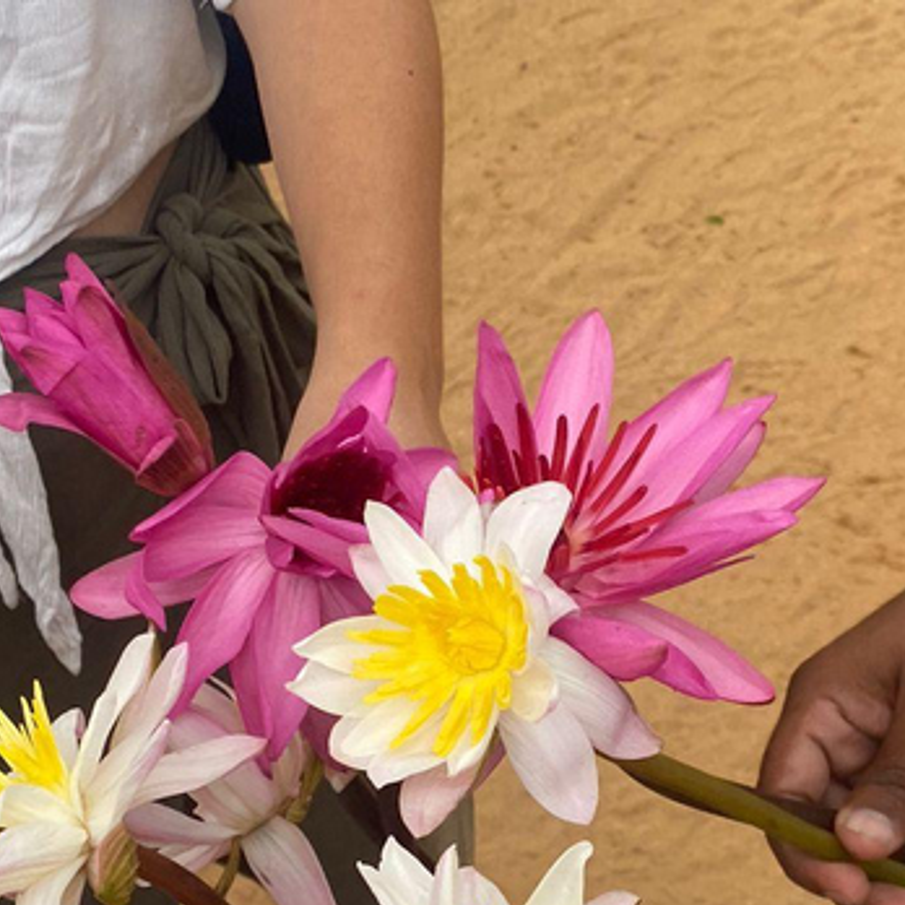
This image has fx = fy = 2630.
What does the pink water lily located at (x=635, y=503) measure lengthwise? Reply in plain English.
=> The longest visible dimension of the pink water lily located at (x=635, y=503) is 12.1cm.
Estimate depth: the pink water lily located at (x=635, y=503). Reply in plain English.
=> The pink water lily located at (x=635, y=503) appears at a camera distance of 69.1cm.
